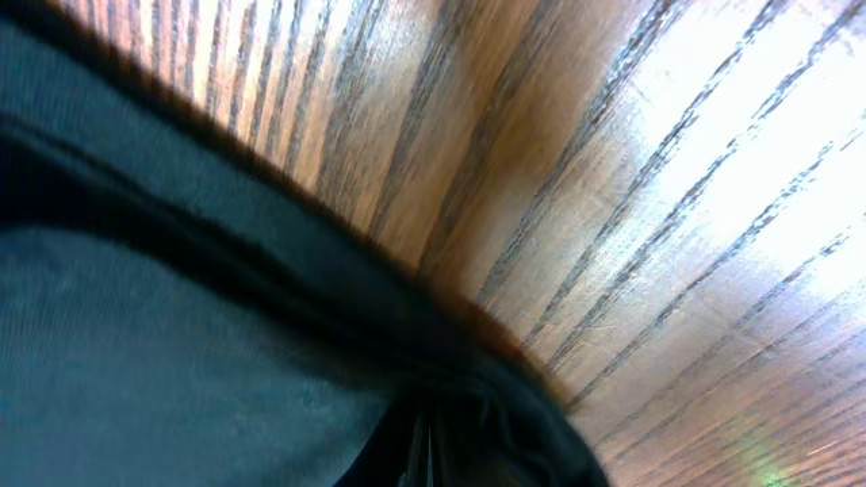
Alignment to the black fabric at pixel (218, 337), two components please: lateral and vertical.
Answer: left 4.4 cm, up 1.5 cm
